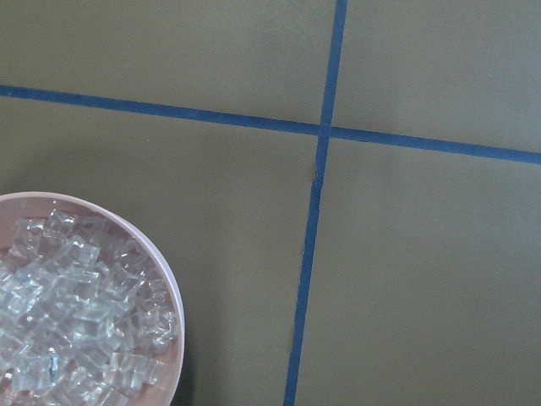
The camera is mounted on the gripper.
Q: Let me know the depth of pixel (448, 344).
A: It's 36.4 cm away.
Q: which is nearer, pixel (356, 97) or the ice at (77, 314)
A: The nearer one is the ice at (77, 314).
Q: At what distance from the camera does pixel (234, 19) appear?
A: Around 35.8 cm.
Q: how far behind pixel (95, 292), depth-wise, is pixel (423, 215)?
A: Estimated 5.9 cm.
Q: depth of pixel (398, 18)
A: That's 35.9 cm.
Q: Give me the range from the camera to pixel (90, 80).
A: About 35.8 cm from the camera.
